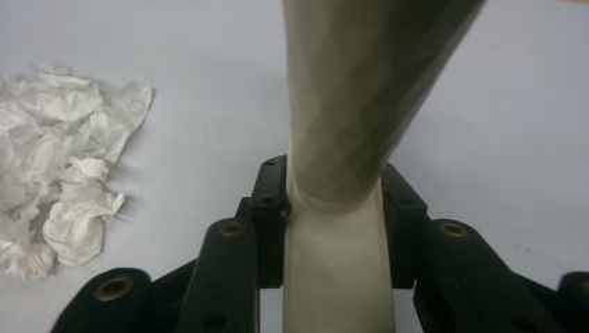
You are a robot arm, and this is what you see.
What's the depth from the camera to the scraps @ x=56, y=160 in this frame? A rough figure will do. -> 0.17 metres
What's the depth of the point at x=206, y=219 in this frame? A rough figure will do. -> 0.17 metres
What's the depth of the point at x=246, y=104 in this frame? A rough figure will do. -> 0.21 metres
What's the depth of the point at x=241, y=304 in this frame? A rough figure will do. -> 0.05 metres
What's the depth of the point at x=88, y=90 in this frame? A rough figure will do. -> 0.19 metres
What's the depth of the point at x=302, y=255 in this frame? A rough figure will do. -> 0.08 metres
